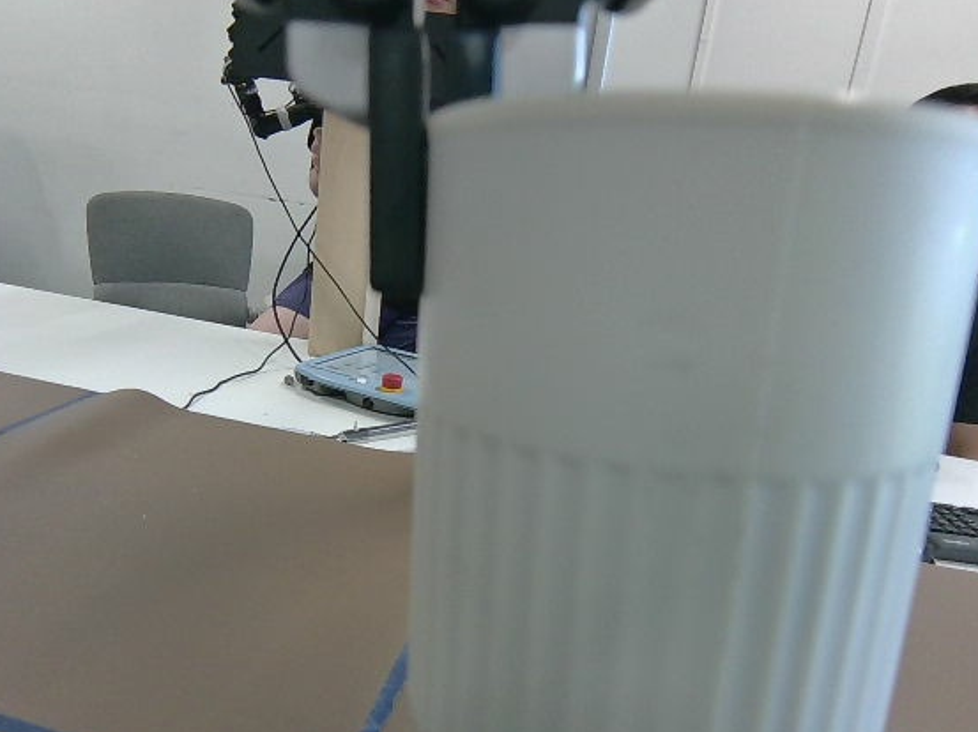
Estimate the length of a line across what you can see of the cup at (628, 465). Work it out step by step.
Physical size ≈ 8.5 cm
Opposite edges: (418, 455), (932, 480)
Apparent size = √((932 - 418)² + (480 - 455)²) = 515 px
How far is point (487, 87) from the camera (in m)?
0.141
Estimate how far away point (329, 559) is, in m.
0.534
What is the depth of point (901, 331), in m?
0.119
